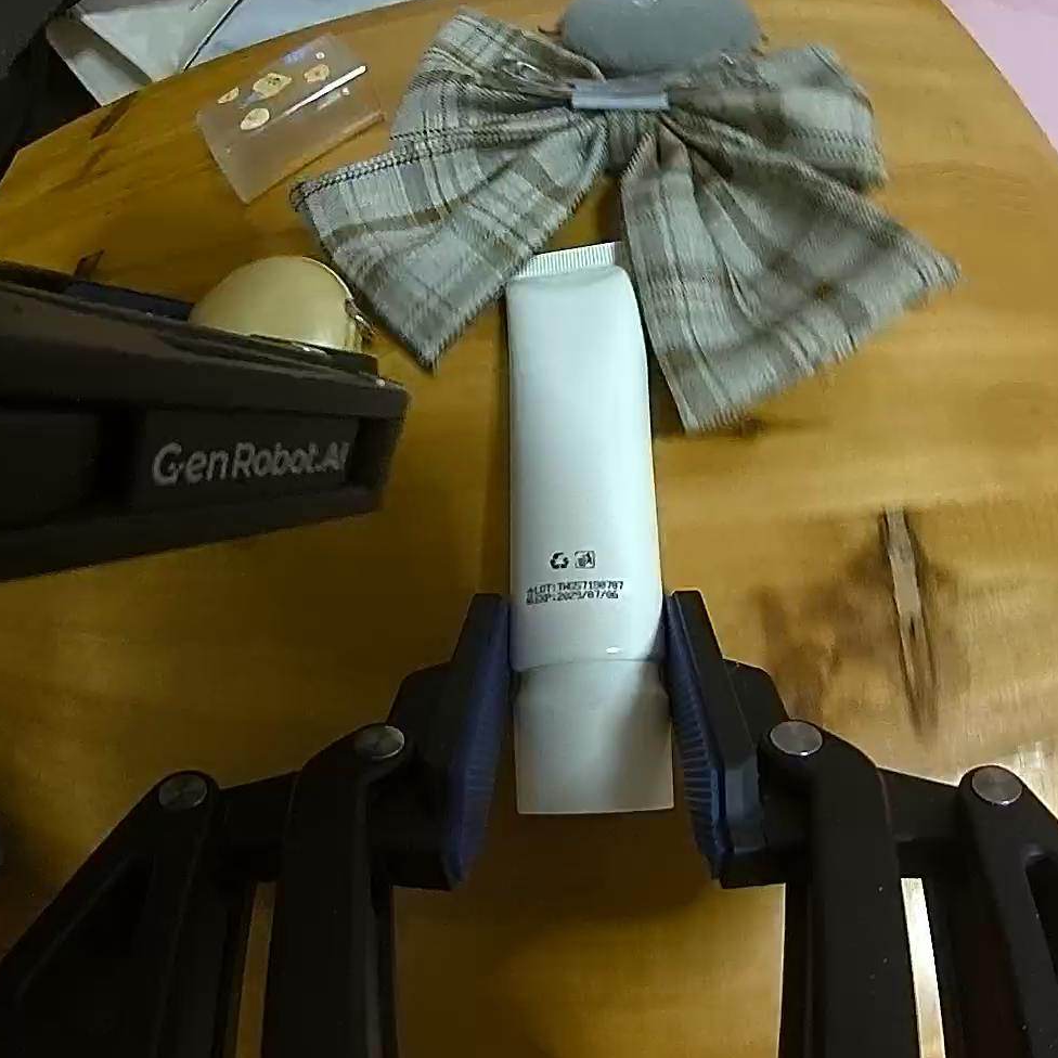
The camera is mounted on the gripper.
If arms enter from the left and right edges of the photo and the nearer arm always does the grasp, should the right arm take the plaid bow? Return JSON. Answer: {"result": "yes"}
If the image is covered over from the bottom upward, is the white tube hidden before the plaid bow? Return JSON. Answer: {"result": "yes"}
To move the plaid bow farther from the frame's centre, would a right or left pan of the camera help? Return JSON. Answer: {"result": "left"}
If you convert top-origin pixel y to y-up coordinates using y' = height - y, which has the larger y', the plaid bow or the white tube? Return JSON. Answer: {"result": "the plaid bow"}
